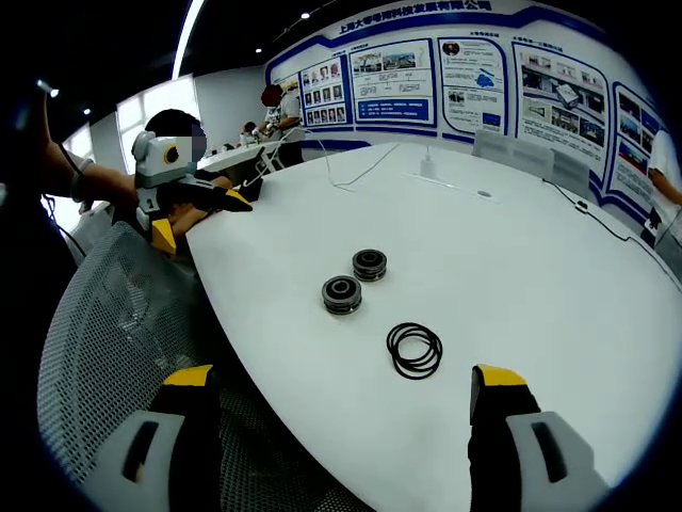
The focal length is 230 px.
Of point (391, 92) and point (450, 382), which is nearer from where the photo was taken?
point (450, 382)

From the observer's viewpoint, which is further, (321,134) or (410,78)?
(321,134)

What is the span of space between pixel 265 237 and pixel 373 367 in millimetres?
289

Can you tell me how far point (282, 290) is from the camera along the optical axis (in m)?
0.265

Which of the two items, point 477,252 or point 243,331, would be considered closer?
point 243,331

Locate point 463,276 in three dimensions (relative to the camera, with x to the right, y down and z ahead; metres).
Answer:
(0.148, 0.016, 0.256)

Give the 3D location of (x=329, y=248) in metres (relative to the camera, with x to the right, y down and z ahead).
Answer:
(-0.023, -0.023, 0.330)

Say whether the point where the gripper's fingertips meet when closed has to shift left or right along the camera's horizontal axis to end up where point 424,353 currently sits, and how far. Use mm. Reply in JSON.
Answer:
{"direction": "right", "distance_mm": 67}

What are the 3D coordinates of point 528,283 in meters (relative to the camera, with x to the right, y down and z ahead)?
(0.246, 0.026, 0.229)

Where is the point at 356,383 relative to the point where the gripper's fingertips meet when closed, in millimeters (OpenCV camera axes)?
(5, 37, 42)

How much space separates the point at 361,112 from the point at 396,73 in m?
0.743

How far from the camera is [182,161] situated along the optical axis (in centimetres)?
22.4

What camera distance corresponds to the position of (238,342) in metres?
0.205

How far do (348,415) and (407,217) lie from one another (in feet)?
1.097

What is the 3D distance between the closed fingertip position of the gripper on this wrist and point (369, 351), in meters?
0.070

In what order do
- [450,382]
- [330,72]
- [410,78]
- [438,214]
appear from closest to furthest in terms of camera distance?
1. [450,382]
2. [438,214]
3. [410,78]
4. [330,72]

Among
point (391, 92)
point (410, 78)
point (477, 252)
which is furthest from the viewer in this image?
point (391, 92)

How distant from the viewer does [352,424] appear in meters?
0.139

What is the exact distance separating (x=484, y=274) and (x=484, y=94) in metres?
2.116

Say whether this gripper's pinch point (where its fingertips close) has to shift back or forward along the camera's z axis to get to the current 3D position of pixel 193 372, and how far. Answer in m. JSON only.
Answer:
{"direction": "back", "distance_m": 0.044}

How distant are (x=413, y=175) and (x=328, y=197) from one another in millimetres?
275

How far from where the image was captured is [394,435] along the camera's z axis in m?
0.128

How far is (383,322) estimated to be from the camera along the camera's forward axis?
8.49 inches

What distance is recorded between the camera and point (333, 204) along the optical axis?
1.512 ft

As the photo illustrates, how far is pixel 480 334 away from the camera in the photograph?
187 millimetres

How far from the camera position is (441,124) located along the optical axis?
1795 mm

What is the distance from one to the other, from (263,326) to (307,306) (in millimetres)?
53
